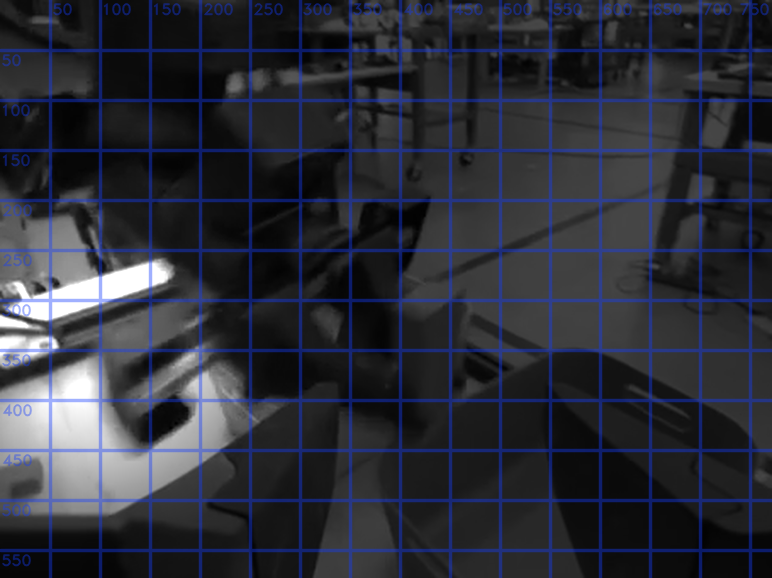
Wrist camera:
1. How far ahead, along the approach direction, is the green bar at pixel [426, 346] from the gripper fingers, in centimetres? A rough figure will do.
Approx. 9 cm
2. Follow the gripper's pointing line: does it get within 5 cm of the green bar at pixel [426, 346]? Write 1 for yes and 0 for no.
1
